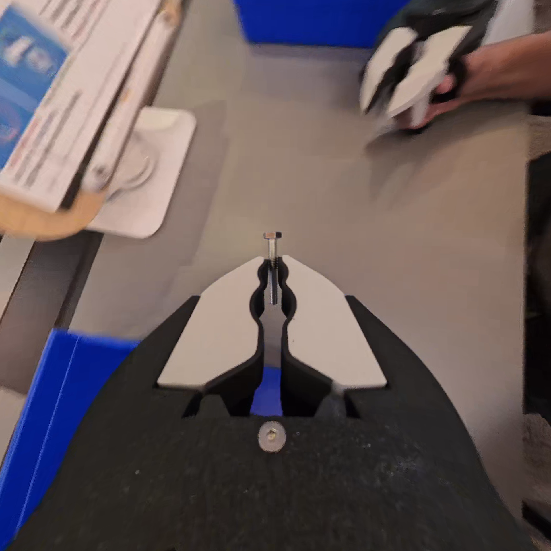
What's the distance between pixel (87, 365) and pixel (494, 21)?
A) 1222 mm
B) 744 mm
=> B
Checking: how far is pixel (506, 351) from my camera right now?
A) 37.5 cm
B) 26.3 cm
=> B
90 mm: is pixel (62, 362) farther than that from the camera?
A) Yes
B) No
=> A
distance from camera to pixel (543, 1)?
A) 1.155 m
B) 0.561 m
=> A
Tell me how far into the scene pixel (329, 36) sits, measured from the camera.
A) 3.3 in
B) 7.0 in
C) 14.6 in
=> C
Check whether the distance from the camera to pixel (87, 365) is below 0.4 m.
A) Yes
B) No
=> A
